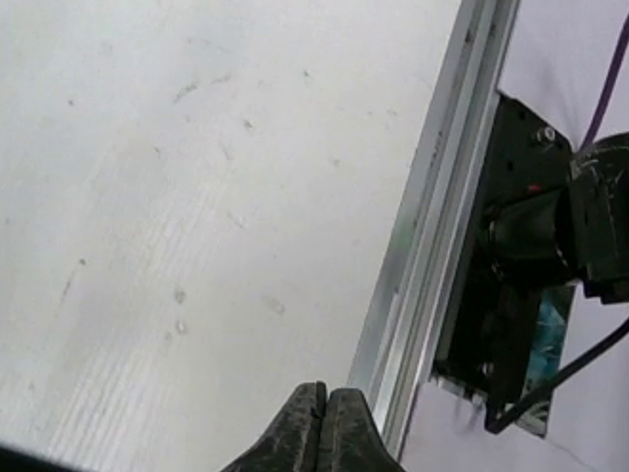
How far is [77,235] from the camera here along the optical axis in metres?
0.34

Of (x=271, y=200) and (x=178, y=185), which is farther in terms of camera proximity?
(x=271, y=200)

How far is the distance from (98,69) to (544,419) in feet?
1.16

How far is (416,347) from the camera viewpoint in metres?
0.44

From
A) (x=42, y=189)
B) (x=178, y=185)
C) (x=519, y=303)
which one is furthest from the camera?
(x=519, y=303)

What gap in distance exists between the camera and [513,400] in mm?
465

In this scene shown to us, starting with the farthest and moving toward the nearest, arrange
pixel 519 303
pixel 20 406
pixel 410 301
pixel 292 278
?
pixel 519 303, pixel 410 301, pixel 292 278, pixel 20 406

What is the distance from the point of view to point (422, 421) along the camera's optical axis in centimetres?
42.7

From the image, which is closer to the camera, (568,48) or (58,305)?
(58,305)

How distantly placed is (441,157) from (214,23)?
16.4 cm

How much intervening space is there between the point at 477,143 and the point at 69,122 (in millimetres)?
261

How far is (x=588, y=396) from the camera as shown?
52.2 centimetres

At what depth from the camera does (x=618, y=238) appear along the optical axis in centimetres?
37.3

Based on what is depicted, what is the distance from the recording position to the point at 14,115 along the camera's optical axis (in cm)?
33.9

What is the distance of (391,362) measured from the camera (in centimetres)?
43.3

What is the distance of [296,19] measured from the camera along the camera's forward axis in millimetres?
433

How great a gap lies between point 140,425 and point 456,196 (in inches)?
9.75

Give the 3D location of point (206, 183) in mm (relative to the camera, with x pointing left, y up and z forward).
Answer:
(53, 25, 384)

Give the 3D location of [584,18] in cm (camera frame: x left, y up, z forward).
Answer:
(-20.8, 16.7, 58.3)

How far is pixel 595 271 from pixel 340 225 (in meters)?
0.14

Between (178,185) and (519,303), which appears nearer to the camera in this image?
(178,185)

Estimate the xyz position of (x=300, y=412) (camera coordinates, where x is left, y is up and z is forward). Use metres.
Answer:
(0.002, -0.029, 0.122)

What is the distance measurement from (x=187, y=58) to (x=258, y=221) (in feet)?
0.29
